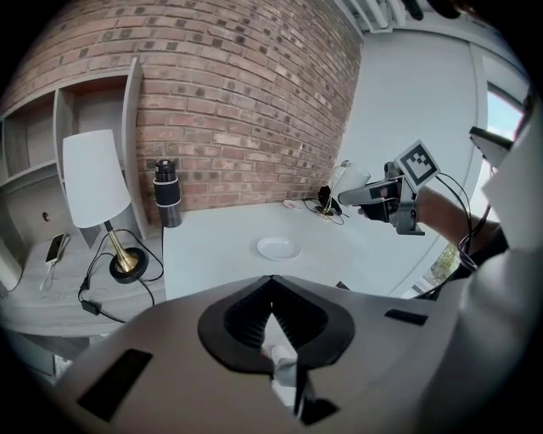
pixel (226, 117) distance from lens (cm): 45
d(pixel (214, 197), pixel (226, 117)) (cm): 38
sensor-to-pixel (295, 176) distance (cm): 89
